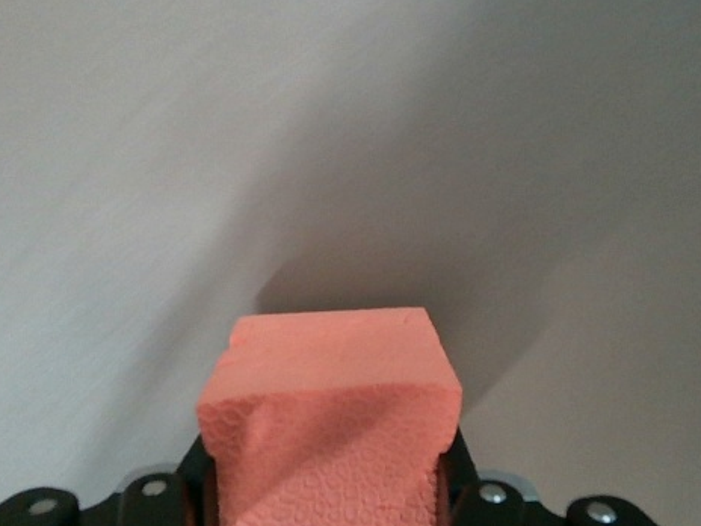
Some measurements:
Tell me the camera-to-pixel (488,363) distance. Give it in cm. 19.9
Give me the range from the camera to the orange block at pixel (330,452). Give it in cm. 12.5
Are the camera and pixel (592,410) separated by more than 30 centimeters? no
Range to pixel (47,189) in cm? 18.0
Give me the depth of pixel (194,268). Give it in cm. 18.8
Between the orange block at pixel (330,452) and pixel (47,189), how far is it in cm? 12.1
